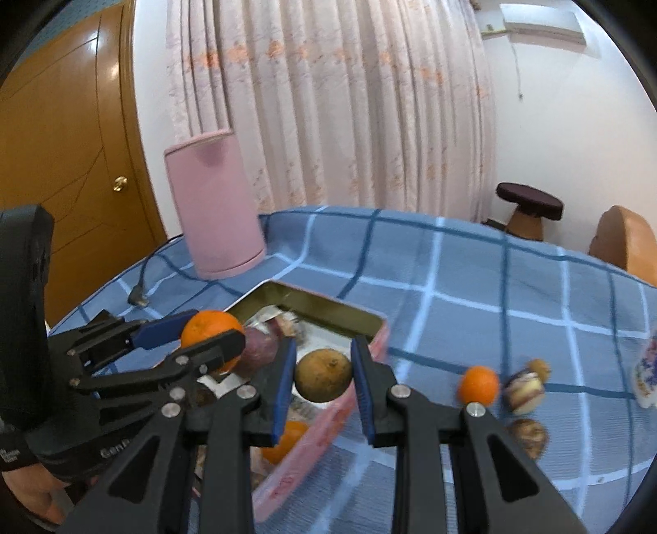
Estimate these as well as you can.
From the camera's point of view, is pixel column 108, row 313 or pixel column 179, row 241 farther away? Tell me briefly.
Pixel column 179, row 241 is more distant.
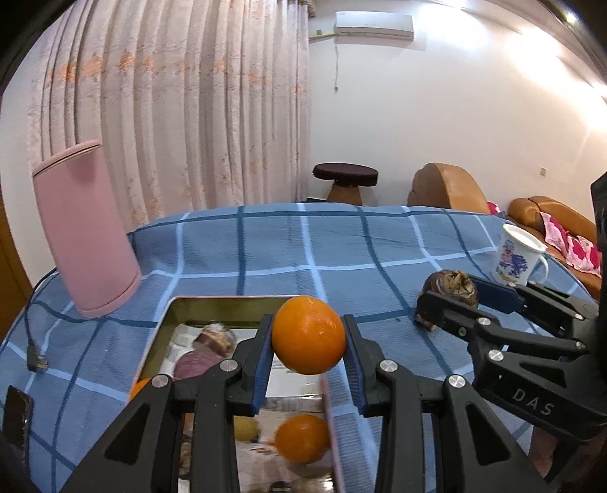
From the camera's point of view, is pixel column 186, row 236 or pixel column 252, row 176 farther away? Tell me briefly.
Pixel column 252, row 176 is more distant.
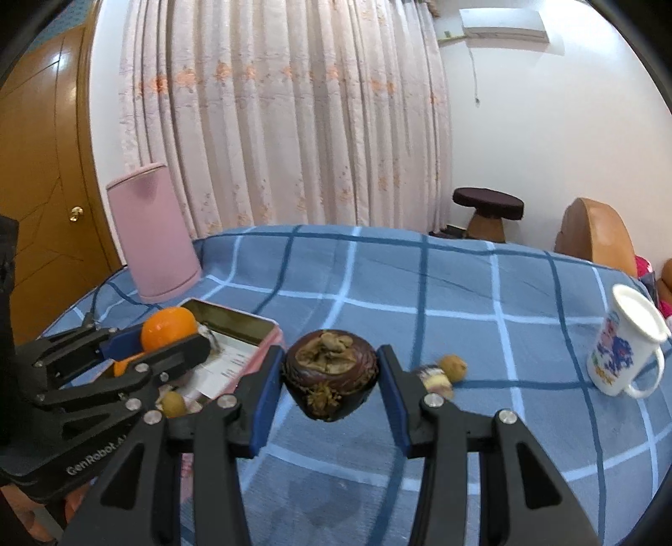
From the camera's point of view, is pixel column 237, row 430 or pixel column 171, row 193 farther away? Tell me briefly.
Pixel column 171, row 193 is more distant.
